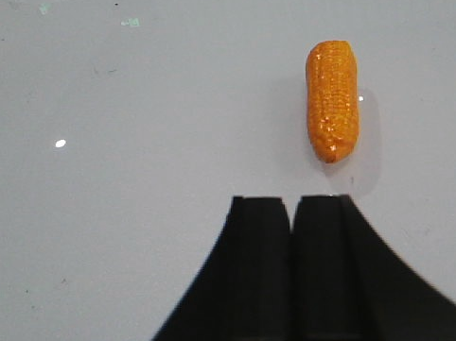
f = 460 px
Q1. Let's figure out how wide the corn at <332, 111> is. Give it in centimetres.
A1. 3.7 cm

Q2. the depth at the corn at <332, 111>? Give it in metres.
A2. 0.335 m

